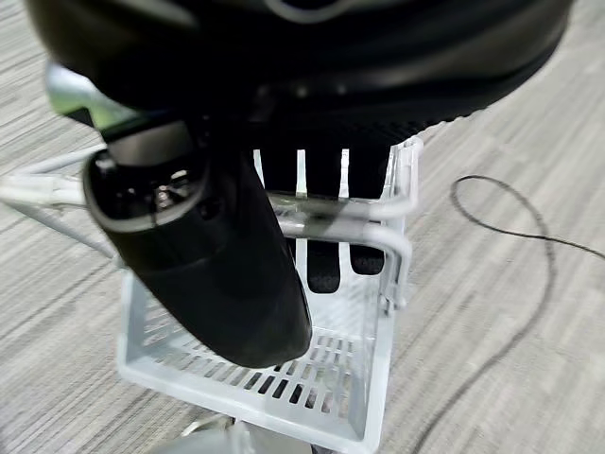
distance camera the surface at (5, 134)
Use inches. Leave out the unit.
40
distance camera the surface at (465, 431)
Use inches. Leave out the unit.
22
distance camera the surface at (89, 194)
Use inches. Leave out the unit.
2
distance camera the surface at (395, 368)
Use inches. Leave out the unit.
24
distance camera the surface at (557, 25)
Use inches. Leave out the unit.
2
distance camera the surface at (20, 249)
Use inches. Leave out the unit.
31
